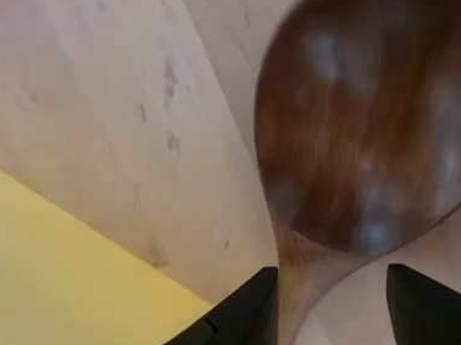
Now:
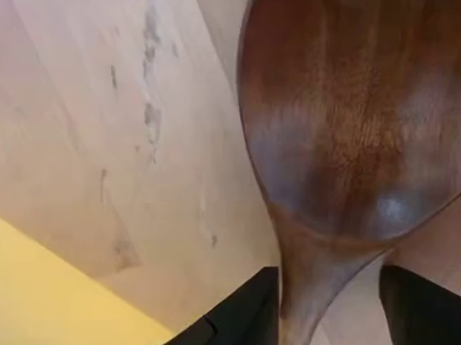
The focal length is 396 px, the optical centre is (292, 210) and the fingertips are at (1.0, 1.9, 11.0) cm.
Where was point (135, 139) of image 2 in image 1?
[161, 161]
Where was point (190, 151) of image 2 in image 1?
[205, 171]
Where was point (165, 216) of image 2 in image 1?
[186, 224]
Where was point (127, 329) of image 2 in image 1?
[166, 309]
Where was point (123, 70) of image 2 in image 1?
[150, 106]
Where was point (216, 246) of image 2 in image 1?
[228, 249]
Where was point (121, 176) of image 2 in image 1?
[151, 191]
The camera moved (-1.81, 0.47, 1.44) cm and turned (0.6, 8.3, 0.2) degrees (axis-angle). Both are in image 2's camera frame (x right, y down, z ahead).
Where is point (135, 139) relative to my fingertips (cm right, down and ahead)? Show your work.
Same point in image 1: (161, 161)
Lens distortion: small
Corrected for the turn = (161, 161) rotated by (-0.6, -8.3, -0.2) degrees = (94, 163)
Disparity in x = 94 - 135 = -41 px
Pixels from centre = 94 - 292 = -198 px
Depth = (focal length * move right - pixels from centre * move ahead) / disparity = (396 * (-1.81) - (-198) * 1.44) / (-41) = (-716.76 - (-285.12)) / (-41) = -431.64 / (-41) = 10.5 cm
Right of the camera = (x - centre x) * depth / focal length = (135 - 292) * 10.5 / 396 = -4.2 cm
Down from the camera = (y - centre y) * depth / focal length = (139 - 210) * 10.5 / 396 = -1.9 cm
Offset = (right, down, depth) - fingertips = (-4.2, -1.9, 10.5) - (1.0, 1.9, 11.0) = (-5.2, -3.8, -0.5) cm
Between the fingers? no
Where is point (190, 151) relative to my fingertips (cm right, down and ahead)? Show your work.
Same point in image 1: (205, 171)
Lens distortion: small
Corrected for the turn = (205, 171) rotated by (-0.6, -8.3, -0.2) degrees = (142, 174)
Disparity in x = 142 - 190 = -48 px
Pixels from centre = 142 - 292 = -150 px
Depth = (focal length * move right - pixels from centre * move ahead) / disparity = (396 * (-1.81) - (-150) * 1.44) / (-48) = (-716.76 - (-216)) / (-48) = -500.76 / (-48) = 10.4 cm
Right of the camera = (x - centre x) * depth / focal length = (190 - 292) * 10.4 / 396 = -2.7 cm
Down from the camera = (y - centre y) * depth / focal length = (151 - 210) * 10.4 / 396 = -1.5 cm
Offset = (right, down, depth) - fingertips = (-2.7, -1.5, 10.4) - (1.0, 1.9, 11.0) = (-3.7, -3.4, -0.6) cm
Between the fingers? no
